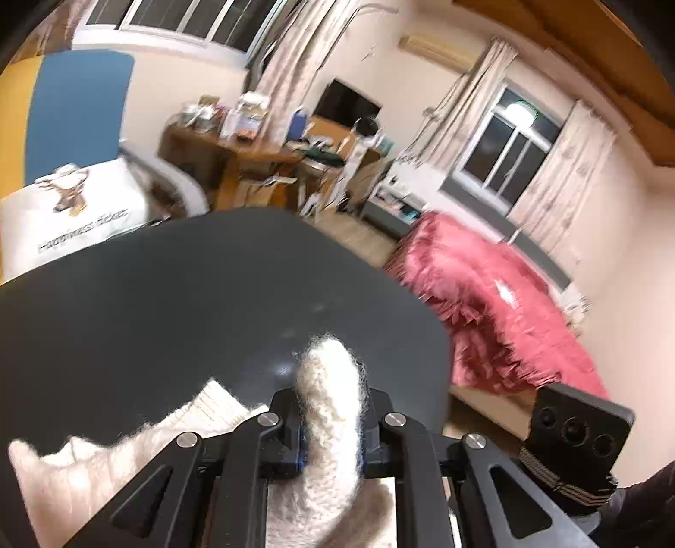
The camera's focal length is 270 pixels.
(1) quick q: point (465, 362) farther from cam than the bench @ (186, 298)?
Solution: yep
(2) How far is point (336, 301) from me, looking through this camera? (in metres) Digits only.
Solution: 0.441
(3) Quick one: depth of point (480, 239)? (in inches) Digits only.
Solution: 81.7
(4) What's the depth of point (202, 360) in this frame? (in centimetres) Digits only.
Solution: 24.6
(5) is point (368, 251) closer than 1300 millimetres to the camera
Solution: nope
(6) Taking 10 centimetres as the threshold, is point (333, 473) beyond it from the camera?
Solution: nope
